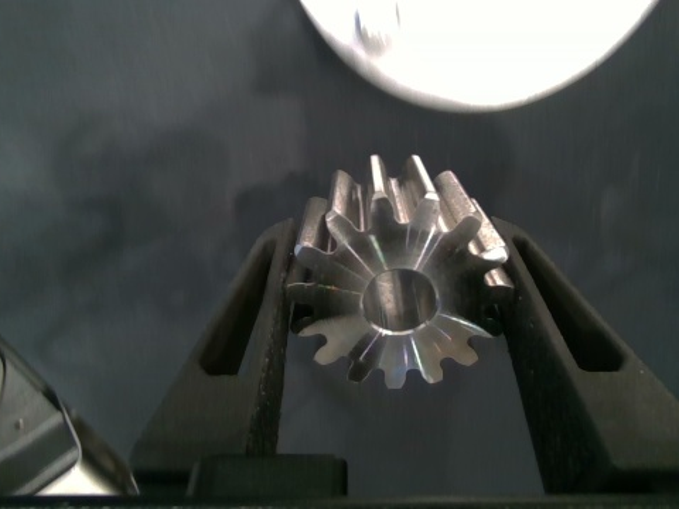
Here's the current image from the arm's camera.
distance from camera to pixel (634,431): 2.6 in
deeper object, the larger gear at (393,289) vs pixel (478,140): Pixel (478,140)
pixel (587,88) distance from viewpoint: 6.8 in
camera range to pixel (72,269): 8.5 in
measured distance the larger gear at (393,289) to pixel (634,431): 2.0 in
